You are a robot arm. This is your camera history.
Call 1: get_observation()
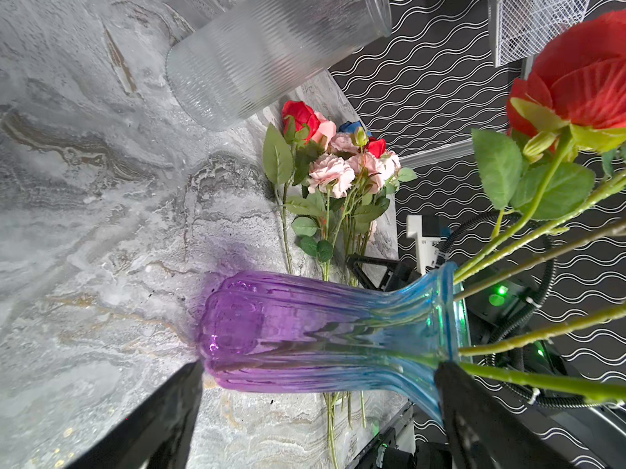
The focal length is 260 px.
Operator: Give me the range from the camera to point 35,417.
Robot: The depth is 16.7 cm.
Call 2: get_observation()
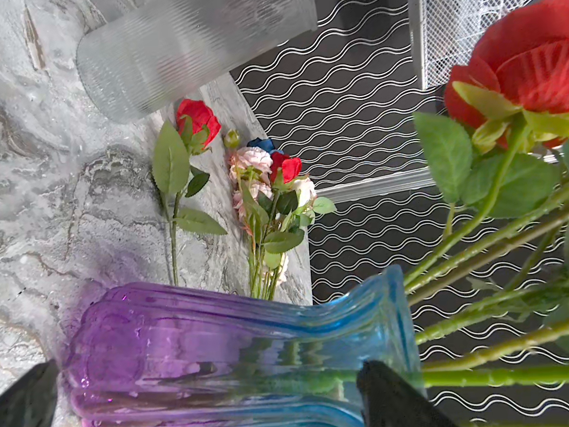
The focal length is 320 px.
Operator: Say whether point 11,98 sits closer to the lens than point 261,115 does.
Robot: Yes
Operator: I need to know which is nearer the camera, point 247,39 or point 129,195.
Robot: Point 247,39 is closer.
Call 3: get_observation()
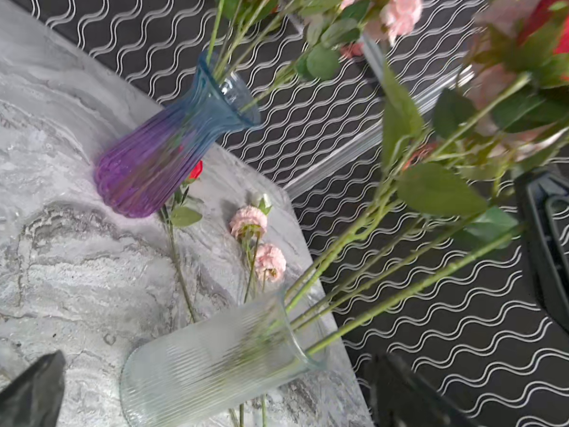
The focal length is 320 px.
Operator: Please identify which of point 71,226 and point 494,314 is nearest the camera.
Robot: It's point 71,226.
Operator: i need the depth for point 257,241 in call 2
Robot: I'd estimate 49.0 cm.
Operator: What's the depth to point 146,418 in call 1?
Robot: Depth: 6.9 cm.
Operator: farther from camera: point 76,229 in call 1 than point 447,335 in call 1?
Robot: Yes
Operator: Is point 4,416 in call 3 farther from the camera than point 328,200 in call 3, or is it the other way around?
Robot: Point 328,200 in call 3, it's more distant.
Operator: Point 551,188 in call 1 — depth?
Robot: Depth: 16.6 cm.
